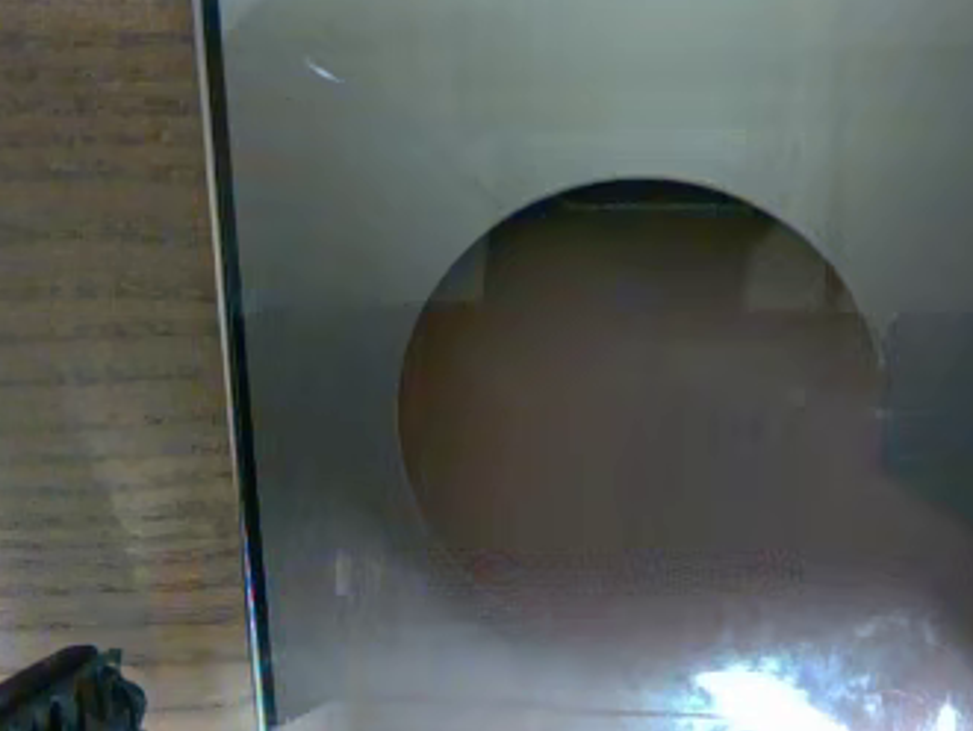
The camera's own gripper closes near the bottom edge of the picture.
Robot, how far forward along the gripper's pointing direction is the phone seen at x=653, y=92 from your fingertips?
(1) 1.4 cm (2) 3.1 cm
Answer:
(1)
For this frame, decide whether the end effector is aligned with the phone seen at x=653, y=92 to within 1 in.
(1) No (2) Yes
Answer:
(1)
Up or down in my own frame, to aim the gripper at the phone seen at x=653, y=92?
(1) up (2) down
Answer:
(1)
